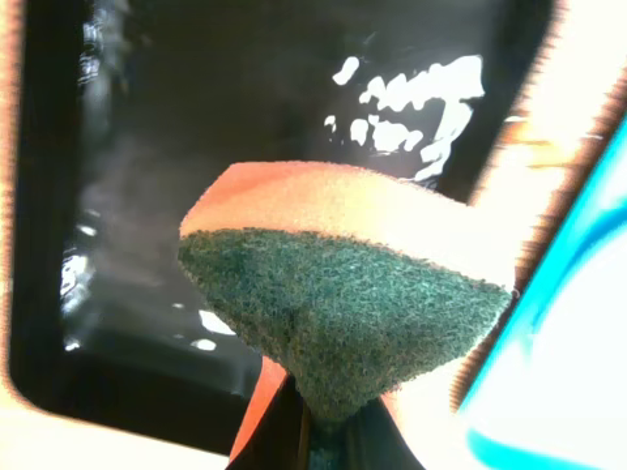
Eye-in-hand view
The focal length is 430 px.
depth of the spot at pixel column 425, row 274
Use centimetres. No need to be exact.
It's about 6 centimetres away.
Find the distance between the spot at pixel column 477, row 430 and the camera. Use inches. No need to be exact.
Around 11 inches.
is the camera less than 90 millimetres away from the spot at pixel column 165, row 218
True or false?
false
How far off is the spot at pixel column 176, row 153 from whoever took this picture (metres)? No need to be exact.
0.21 metres, roughly.
